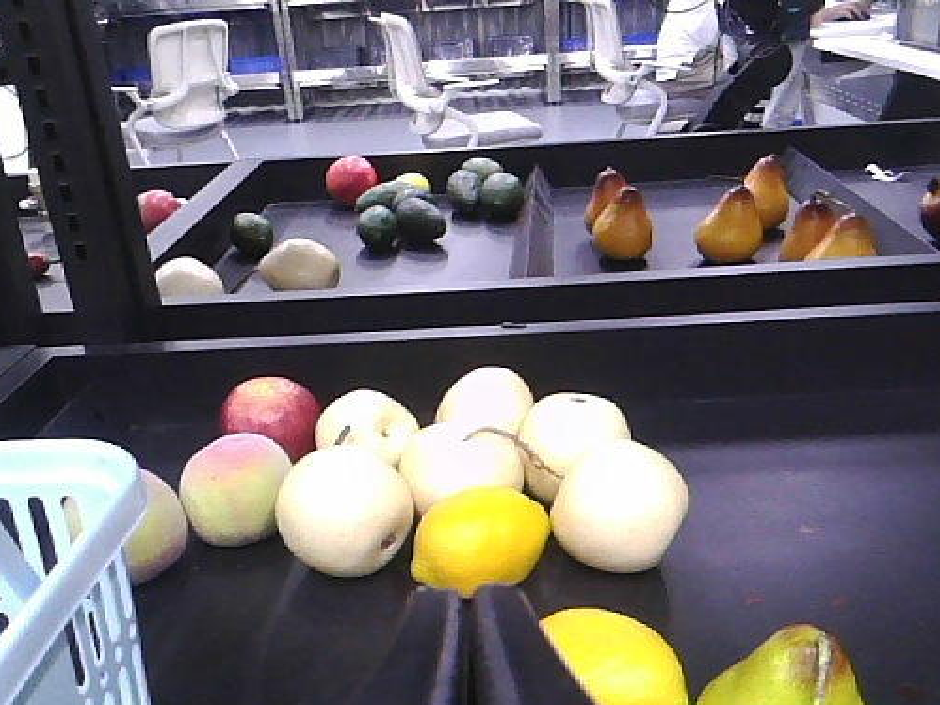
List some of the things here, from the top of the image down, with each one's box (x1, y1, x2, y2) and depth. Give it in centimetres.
1. red apple: [326, 155, 379, 207]; 146.1 cm
2. brown pear: [744, 155, 789, 230]; 118.7 cm
3. brown pear: [584, 166, 629, 232]; 118.8 cm
4. brown pear: [695, 183, 763, 264]; 110.2 cm
5. brown pear: [593, 185, 654, 260]; 113.0 cm
6. brown pear: [778, 192, 840, 262]; 100.5 cm
7. brown pear: [804, 213, 878, 260]; 94.8 cm
8. red apple: [220, 375, 322, 462]; 70.1 cm
9. peach: [179, 434, 292, 547]; 61.6 cm
10. yellow lemon: [411, 486, 550, 598]; 54.2 cm

